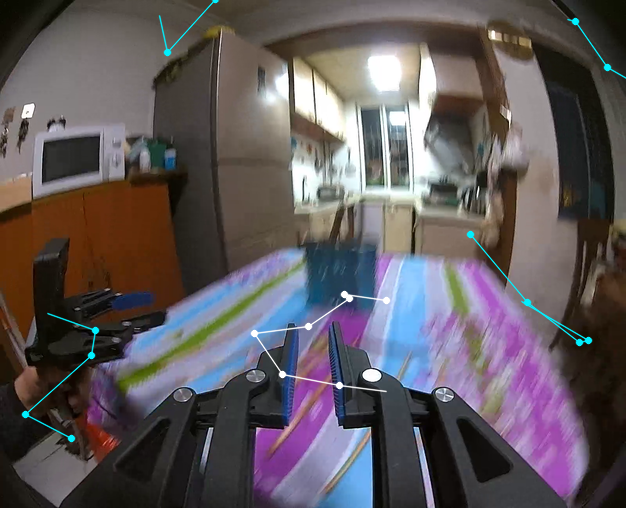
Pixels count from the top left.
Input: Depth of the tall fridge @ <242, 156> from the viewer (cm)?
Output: approx. 93.2 cm
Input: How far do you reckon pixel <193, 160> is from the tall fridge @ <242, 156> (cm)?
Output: approx. 22.2 cm
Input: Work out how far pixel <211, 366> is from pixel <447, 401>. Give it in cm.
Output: approx. 34.5 cm
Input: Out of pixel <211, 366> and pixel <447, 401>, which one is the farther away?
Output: pixel <211, 366>
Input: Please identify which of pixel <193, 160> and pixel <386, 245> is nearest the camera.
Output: pixel <193, 160>
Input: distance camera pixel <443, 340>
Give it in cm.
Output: approx. 33.8 cm
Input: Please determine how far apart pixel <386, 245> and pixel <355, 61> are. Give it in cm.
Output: approx. 227.5 cm
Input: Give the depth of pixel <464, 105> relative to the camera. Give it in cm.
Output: approx. 123.0 cm
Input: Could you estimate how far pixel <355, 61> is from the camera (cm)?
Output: approx. 174.8 cm
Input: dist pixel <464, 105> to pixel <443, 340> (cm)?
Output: approx. 185.5 cm
